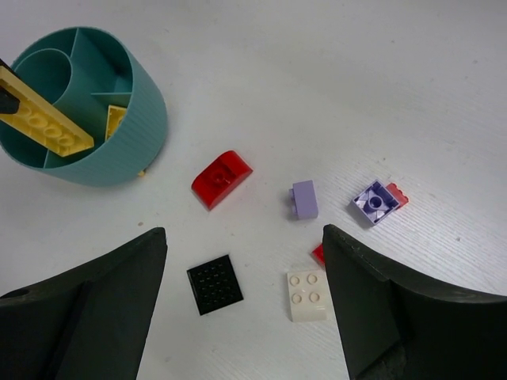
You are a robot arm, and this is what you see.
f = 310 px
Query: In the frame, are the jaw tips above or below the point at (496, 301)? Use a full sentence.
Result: The jaw tips appear above the point at (496, 301) in the frame.
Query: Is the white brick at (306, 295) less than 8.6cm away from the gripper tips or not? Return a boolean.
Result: False
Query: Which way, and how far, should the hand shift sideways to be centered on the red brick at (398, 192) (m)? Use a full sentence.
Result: Measured left/right from the fingertips, the red brick at (398, 192) sits 0.140m to the right.
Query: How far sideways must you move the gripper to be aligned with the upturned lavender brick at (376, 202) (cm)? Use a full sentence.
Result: The left/right gap between the gripper fingers and the upturned lavender brick at (376, 202) measures 12.0cm to the right.
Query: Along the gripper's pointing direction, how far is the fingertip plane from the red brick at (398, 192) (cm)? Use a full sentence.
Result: The gripper's remaining advance to be level with the red brick at (398, 192) is 10.6cm.
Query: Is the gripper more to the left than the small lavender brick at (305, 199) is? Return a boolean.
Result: True
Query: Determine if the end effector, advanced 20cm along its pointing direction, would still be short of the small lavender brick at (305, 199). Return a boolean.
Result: False
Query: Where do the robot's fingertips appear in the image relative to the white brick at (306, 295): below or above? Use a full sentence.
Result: In the image, the robot's fingertips are above the white brick at (306, 295).
